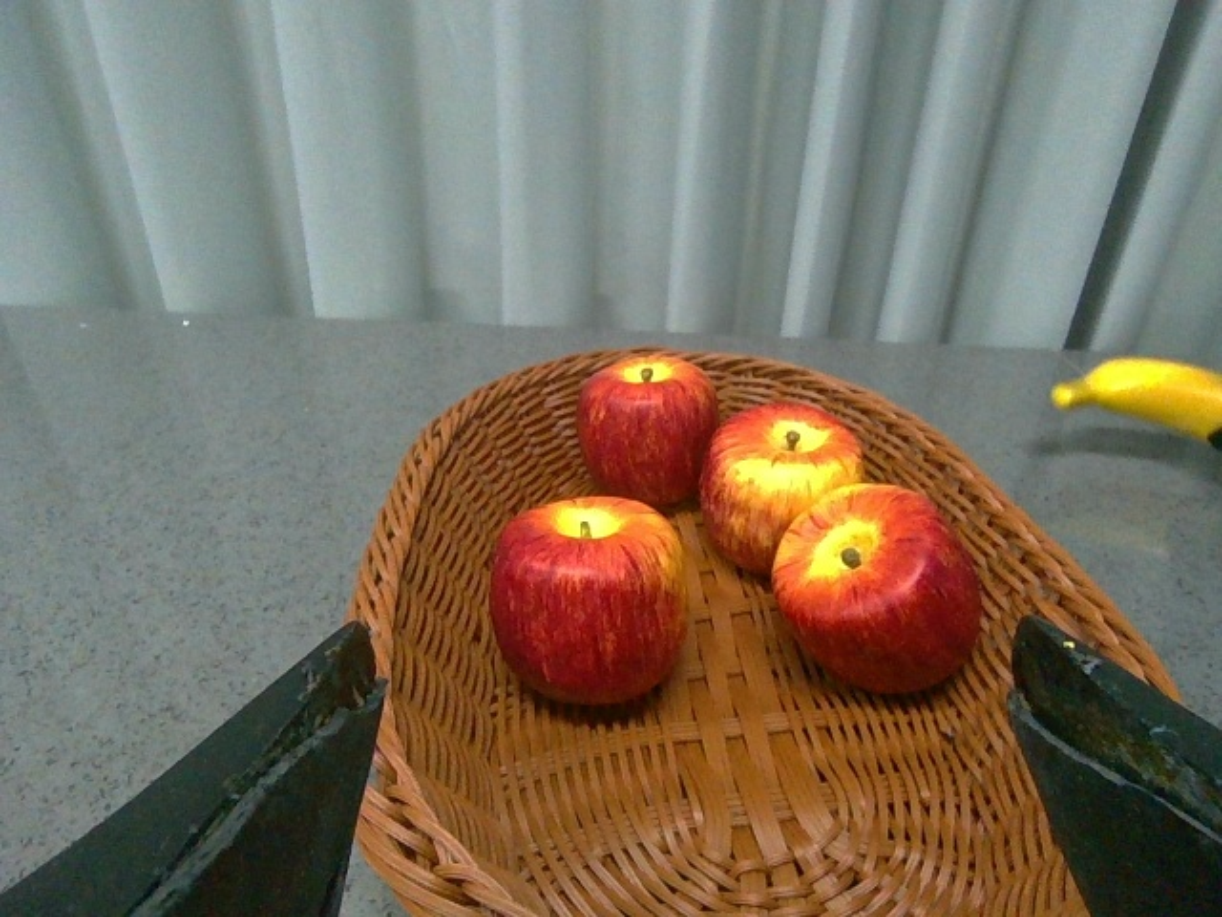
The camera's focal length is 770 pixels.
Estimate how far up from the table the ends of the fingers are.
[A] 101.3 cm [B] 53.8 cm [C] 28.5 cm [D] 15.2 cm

[D]

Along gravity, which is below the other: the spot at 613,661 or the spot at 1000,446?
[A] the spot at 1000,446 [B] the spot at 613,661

[A]

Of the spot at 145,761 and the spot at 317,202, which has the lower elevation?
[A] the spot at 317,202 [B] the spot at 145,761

[B]

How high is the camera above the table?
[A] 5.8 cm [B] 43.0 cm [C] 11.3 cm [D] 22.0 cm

[D]

